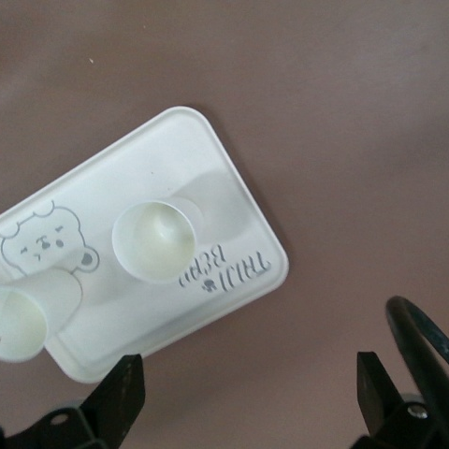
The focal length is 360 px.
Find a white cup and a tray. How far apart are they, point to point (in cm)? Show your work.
White cup: at (19, 313), depth ≈ 33.5 cm
Tray: at (174, 156), depth ≈ 38.4 cm
Gap in the image plane ≈ 20.4 cm
Depth gap = 38.4 - 33.5 = 4.9 cm
Straight-line distance = √(gap in the image plane² + depth gap²) = √(20.4² + 4.9²) = 21.0 cm
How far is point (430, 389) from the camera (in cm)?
8.7
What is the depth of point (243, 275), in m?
0.41
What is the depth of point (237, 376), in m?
0.45
